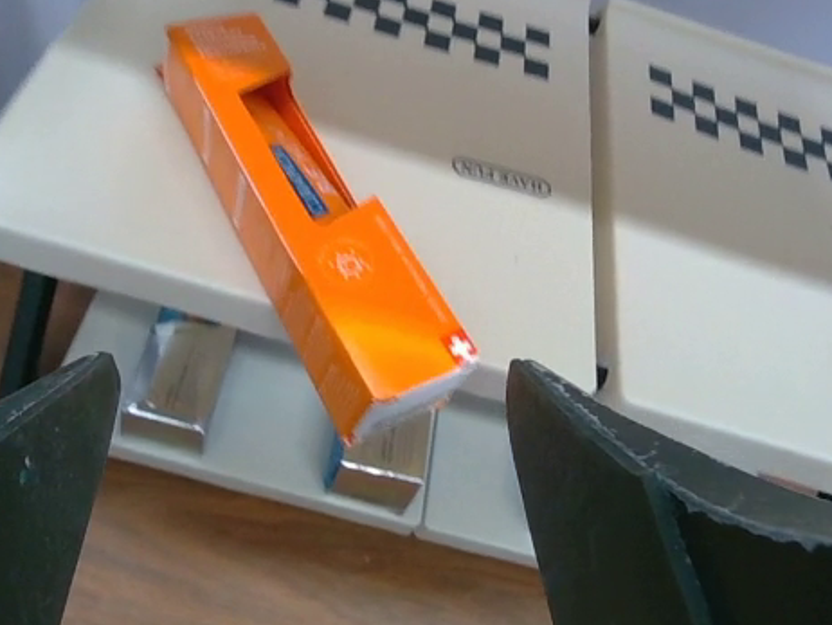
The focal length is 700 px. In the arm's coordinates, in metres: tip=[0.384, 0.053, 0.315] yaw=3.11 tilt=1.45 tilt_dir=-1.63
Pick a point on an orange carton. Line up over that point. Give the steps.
Orange carton: at (379, 339)
Going straight down, the gripper lands at: (222, 604)
Offset right in the image ~ 0.025 m
Offset up in the image ~ 0.030 m
Image right, in the arm's axes = (cos(yaw), sin(yaw)) = (cos(3.11), sin(3.11)) = (-1.000, 0.032)
Image up, in the arm's axes = (-sin(yaw), cos(yaw)) = (-0.032, -1.000)
Move = offset right * image right + offset up * image up = 0.025 * (-1.000, 0.032) + 0.030 * (-0.032, -1.000) = (-0.026, -0.029) m
New position = tip + move = (0.384, 0.053) + (-0.026, -0.029) = (0.358, 0.024) m
Length of the move = sqrt((-0.026)**2 + (-0.029)**2) = 0.039 m
Already lined up (within 0.02 m)? 0.039 >= 0.02, so no
